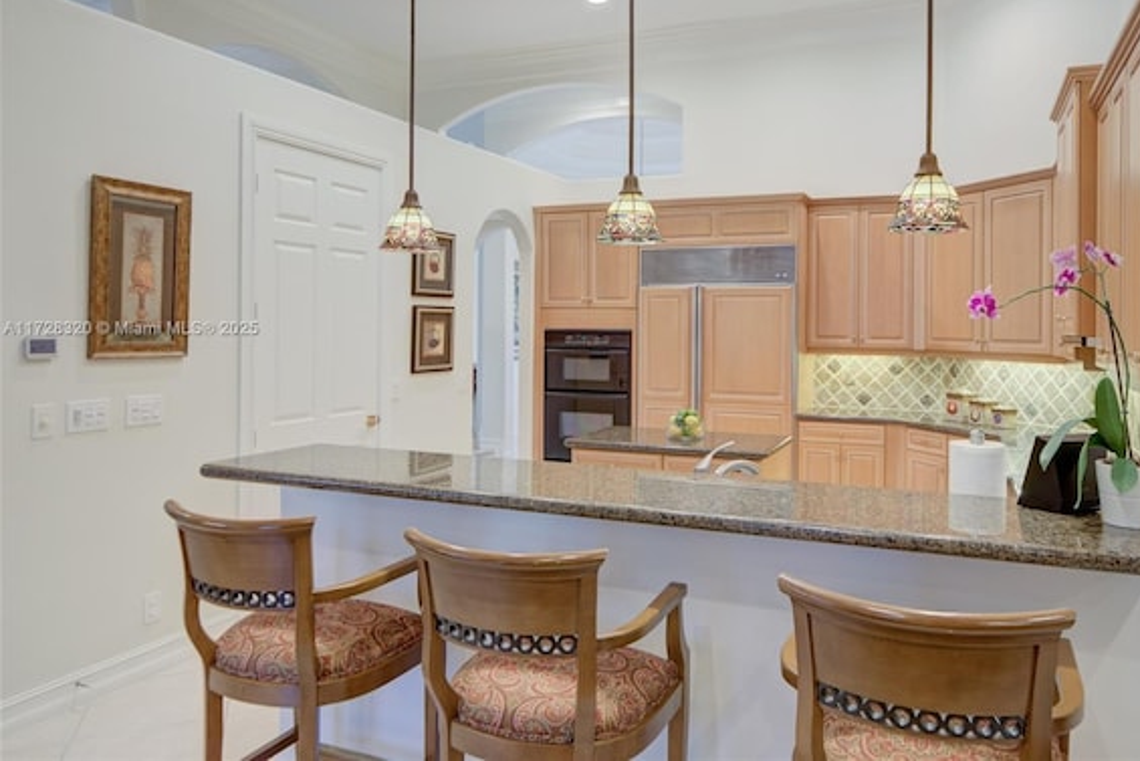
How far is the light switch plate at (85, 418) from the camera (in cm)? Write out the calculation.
Endpoints: (66, 416), (108, 416)
Physical size ≈ 16.4 cm
Apparent size = 108 - 66 = 42 px
Focal length ≈ 750 px
Distance = focal length · physical size / apparent size = 750 · 16.4 / 42 = 292.9 cm
